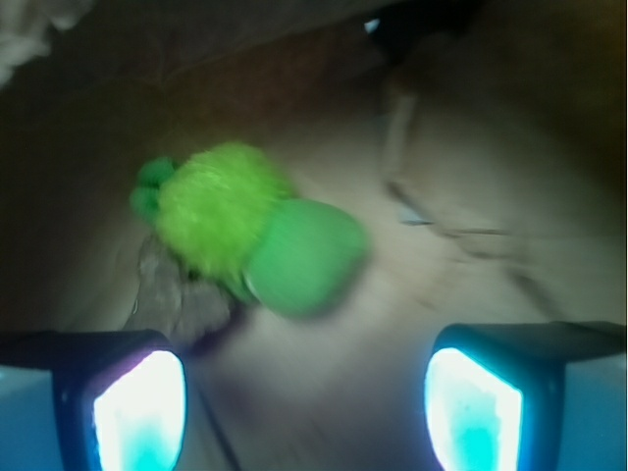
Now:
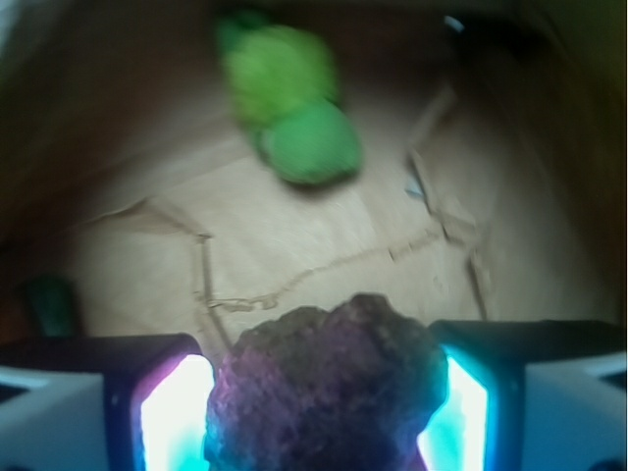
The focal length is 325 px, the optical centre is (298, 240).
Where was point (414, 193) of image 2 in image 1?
[413, 222]
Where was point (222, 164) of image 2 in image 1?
hidden
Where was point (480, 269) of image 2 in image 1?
[527, 274]
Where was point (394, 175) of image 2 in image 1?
[384, 211]
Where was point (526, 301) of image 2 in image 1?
[590, 286]
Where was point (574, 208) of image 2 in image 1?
[585, 162]
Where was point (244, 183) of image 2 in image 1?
hidden
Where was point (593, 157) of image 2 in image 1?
[580, 101]
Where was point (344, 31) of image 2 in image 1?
[259, 80]
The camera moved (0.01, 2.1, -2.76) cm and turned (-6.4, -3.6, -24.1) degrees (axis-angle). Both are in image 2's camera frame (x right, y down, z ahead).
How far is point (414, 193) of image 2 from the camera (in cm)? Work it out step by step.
In image 1: (413, 222)
Lens distortion: small
Corrected for the turn = (413, 222) rotated by (6.4, 3.6, 24.1) degrees = (441, 240)
Parallax in y = 240 - 193 = 47 px
Pixels from centre = 240 - 240 = 0 px
Depth = (focal length * move down - pixels from centre * move ahead) / parallax = (325 * 2.1 - 0 * (-2.76)) / 47 = (682.5 - 0) / 47 = 682.5 / 47 = 14.5 cm
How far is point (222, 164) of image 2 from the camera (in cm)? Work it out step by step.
In image 1: hidden, so can't triangulate
Depth by eye ~ 14.8 cm
